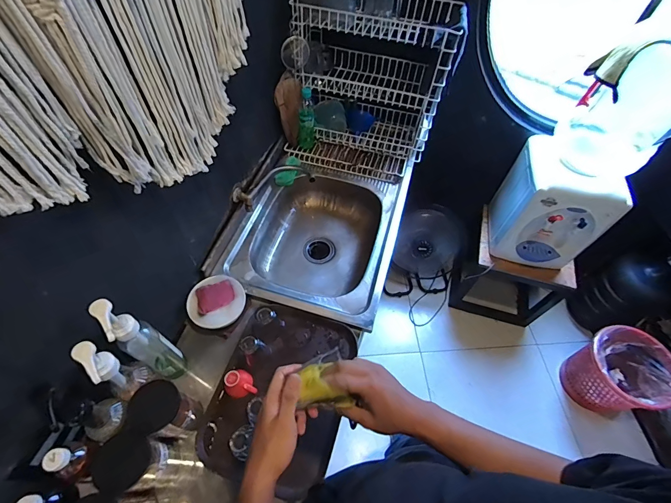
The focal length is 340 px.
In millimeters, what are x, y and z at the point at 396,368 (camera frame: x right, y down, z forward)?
(289, 553, 1604)

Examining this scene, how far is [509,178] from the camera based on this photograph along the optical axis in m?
1.353

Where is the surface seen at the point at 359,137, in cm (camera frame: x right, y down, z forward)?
(8.9, -42.2, 124.9)

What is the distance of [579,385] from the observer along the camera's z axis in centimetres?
145.5

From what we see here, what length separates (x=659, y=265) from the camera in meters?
1.361

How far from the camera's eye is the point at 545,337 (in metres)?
1.669

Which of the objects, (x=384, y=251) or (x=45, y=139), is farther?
(x=384, y=251)

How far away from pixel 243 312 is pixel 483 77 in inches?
44.06

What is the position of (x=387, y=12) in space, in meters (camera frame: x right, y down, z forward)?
(0.147, -0.683, 0.966)

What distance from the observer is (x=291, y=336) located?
2.963 ft

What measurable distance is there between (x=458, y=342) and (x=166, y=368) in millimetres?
1362

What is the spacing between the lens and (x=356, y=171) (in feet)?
3.945

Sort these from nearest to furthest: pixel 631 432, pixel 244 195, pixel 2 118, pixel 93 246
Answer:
pixel 2 118 < pixel 93 246 < pixel 244 195 < pixel 631 432

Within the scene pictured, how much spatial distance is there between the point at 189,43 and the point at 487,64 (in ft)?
3.300

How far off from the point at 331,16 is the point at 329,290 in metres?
0.800

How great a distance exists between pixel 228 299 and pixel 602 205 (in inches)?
46.63

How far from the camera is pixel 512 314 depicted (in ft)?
5.628

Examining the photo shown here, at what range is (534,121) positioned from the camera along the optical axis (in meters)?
1.220

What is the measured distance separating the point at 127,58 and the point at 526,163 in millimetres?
1250

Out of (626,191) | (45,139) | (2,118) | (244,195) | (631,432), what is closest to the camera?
(2,118)

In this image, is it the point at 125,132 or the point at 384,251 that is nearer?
the point at 125,132

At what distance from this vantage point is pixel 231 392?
2.601ft
